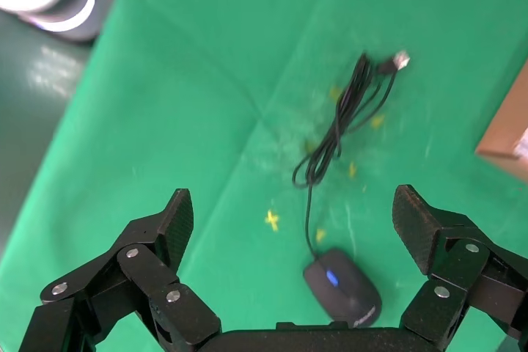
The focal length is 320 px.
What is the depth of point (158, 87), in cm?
28.5
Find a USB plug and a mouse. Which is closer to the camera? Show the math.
USB plug: pixel (400, 59), depth ≈ 31.5 cm
Mouse: pixel (342, 286), depth ≈ 35.1 cm
Comparison: 31.5 < 35.1
Closer to the camera: USB plug
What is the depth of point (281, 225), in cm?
33.8
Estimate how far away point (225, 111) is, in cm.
30.0
